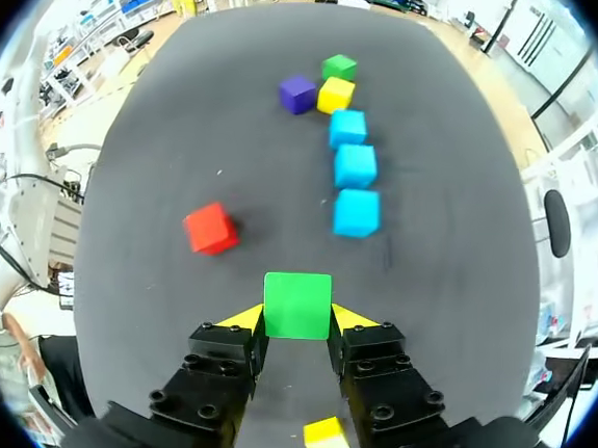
Query: Is the blue cube at <357, 206> down or up from the purple cube at <296, 89>, going by the image?
a: down
b: up
Result: a
Query: Express, in the camera's frame, the shift needed to bring the purple cube at <296, 89> to the location of the red cube at <209, 227>: left/right, up/down, forward/back.
a: 2.5 inches right / 5.6 inches down / 1.6 inches back
b: 2.5 inches right / 5.6 inches up / 1.6 inches back
c: 2.5 inches left / 5.6 inches down / 1.6 inches back
d: 2.5 inches left / 5.6 inches up / 1.6 inches back
Result: c
Query: How far should the green cube at <296, 297> move left/right, up/down and forward/back, in the camera's frame, to reach where the red cube at <209, 227> is?
a: 2.7 inches right / 1.2 inches down / 2.5 inches forward
b: 2.7 inches left / 1.2 inches up / 2.5 inches forward
c: 2.7 inches left / 1.2 inches down / 2.5 inches forward
d: 2.7 inches right / 1.2 inches up / 2.5 inches forward
Result: b
